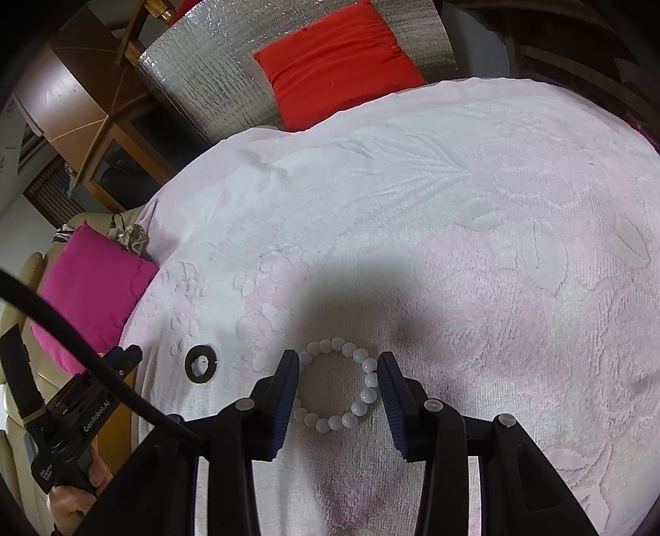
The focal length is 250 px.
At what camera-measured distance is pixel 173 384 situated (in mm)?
241

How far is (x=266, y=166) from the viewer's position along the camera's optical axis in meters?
0.394

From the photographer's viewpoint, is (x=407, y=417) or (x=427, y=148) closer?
(x=407, y=417)

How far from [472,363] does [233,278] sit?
245 mm

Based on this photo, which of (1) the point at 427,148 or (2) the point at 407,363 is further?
(1) the point at 427,148

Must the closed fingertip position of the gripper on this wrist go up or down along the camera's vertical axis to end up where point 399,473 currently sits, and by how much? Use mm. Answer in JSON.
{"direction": "down", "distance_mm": 65}

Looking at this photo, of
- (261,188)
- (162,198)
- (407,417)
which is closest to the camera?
(407,417)

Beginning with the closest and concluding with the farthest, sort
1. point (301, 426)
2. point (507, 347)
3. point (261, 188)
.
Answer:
point (507, 347) < point (301, 426) < point (261, 188)

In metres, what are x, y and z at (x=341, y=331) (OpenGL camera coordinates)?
(0.005, -0.029, -0.174)

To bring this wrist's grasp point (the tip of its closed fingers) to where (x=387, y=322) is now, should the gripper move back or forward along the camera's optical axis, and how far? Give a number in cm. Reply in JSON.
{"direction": "forward", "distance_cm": 3.2}

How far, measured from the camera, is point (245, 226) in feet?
1.070

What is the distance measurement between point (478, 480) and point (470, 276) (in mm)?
123

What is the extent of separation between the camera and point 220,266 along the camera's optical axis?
30.2 centimetres

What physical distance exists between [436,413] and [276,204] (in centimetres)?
30.5

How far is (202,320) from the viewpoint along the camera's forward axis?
268mm

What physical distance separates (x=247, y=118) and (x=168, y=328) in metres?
0.831

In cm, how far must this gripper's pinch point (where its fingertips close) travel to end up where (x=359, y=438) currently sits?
5.3

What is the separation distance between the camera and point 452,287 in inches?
5.91

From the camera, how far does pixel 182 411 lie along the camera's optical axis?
213 mm

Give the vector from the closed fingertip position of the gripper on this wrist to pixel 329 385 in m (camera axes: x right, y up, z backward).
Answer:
(-0.004, -0.026, -0.028)

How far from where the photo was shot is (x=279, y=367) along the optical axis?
10.8 cm

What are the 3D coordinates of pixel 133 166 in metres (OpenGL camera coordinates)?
(-0.747, 0.459, -0.635)

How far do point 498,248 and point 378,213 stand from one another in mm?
105

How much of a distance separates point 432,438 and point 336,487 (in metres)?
0.094

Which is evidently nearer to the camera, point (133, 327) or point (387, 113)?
point (387, 113)

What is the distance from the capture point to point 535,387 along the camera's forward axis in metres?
0.098

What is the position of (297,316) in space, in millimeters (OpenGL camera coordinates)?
(-29, -21, -199)
